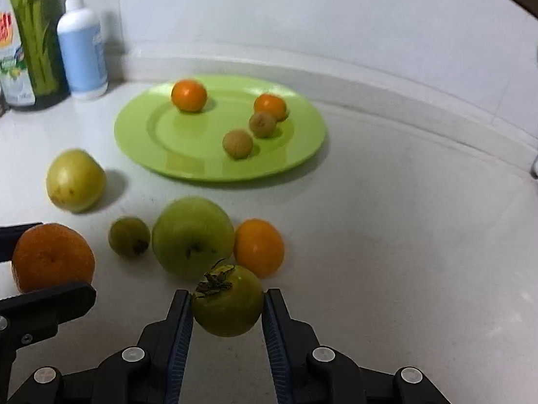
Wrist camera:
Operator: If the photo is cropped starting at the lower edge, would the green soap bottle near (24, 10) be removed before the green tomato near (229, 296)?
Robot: No
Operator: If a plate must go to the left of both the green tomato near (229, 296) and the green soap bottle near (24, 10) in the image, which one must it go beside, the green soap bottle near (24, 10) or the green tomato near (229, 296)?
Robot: The green soap bottle
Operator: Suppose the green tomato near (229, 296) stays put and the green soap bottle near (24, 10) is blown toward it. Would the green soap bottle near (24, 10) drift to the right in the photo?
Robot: Yes
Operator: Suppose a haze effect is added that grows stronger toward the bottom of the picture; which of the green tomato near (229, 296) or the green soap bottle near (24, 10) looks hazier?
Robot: The green tomato
